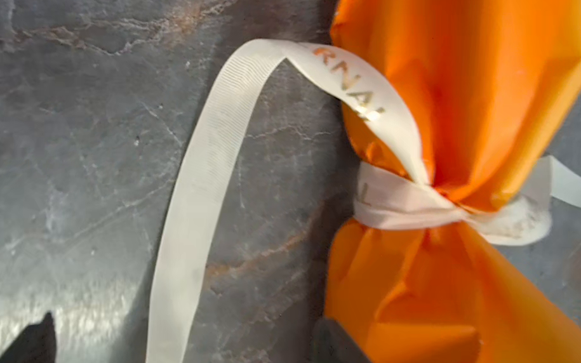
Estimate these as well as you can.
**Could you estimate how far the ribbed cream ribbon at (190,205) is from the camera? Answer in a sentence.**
The z-distance from the camera to the ribbed cream ribbon at (190,205) is 0.171 metres.

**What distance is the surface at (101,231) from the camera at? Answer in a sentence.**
The distance between the camera and the surface at (101,231) comes out to 0.147 metres.

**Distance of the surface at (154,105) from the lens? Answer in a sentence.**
The distance between the lens and the surface at (154,105) is 0.150 metres.

